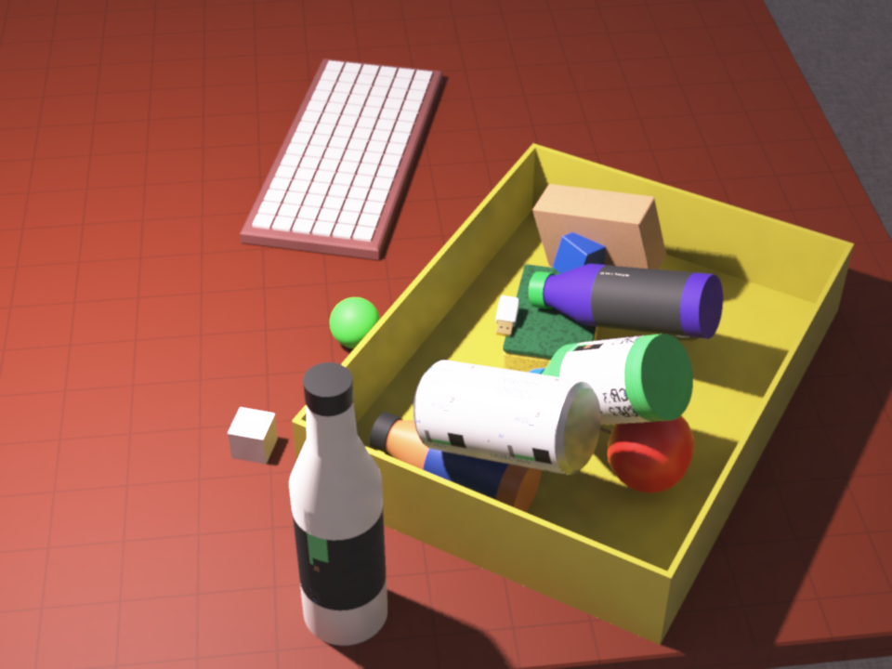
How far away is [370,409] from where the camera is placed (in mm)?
1190

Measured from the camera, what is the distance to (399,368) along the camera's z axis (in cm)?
122.0

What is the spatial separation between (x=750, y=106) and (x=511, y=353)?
1.576 ft

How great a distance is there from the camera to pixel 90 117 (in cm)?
150.1

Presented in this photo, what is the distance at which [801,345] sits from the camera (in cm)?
115.4

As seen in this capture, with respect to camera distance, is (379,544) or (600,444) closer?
(379,544)

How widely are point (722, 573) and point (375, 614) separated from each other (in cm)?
25.7

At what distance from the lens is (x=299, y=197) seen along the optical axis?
4.508 feet

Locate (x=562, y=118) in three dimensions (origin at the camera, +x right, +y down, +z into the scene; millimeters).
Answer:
(119, -221, 1499)

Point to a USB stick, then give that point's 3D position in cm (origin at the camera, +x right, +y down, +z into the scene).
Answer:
(506,315), at (5.0, -1.6, 120.9)

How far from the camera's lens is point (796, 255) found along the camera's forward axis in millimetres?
1262

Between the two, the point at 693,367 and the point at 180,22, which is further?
the point at 180,22

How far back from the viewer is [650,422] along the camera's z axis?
3.564 ft

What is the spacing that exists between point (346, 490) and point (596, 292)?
333 mm

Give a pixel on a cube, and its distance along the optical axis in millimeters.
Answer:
(253,436), 1133 millimeters

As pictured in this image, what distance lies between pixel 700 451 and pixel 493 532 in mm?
208

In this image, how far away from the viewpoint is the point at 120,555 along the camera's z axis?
42.67 inches

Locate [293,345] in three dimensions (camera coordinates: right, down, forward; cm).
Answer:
(-13.0, 0.9, 125.0)

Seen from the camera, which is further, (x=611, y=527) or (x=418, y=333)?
(x=418, y=333)
